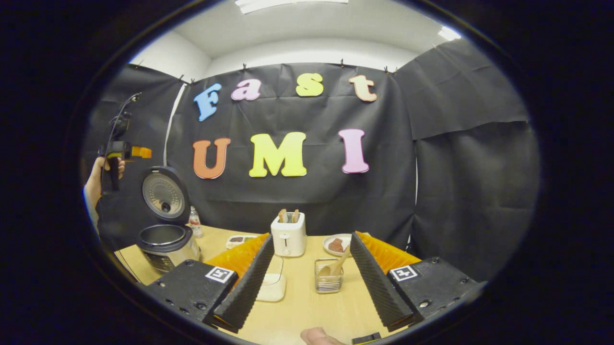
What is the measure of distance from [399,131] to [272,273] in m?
1.155

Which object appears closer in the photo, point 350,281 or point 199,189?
point 350,281

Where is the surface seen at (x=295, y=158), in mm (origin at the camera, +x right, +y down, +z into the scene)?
(-84, -122, 929)

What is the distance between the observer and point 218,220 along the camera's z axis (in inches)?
33.83

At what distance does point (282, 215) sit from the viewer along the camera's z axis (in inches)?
24.11

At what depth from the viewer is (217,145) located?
2.954 feet

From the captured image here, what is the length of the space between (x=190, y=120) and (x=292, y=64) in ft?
3.183

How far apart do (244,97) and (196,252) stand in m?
1.129

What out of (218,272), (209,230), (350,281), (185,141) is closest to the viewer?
(218,272)

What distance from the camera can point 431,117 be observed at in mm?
670

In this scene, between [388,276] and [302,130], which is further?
[302,130]

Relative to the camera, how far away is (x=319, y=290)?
31.0 cm

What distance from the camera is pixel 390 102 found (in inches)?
35.44

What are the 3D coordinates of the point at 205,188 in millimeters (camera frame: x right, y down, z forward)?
(-705, 93, 867)

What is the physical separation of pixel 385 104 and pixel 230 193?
127.8 centimetres

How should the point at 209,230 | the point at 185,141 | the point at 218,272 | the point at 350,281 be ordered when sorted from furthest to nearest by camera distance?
the point at 185,141 → the point at 209,230 → the point at 350,281 → the point at 218,272

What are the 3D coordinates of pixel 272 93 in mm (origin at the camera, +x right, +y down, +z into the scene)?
(-267, -684, 942)

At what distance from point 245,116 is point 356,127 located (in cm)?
76.0

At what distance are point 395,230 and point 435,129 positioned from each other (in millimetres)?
800

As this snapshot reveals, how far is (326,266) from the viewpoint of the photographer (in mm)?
359

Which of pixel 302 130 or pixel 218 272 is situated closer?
pixel 218 272

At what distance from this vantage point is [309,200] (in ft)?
2.942

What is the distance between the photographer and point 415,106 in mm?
794
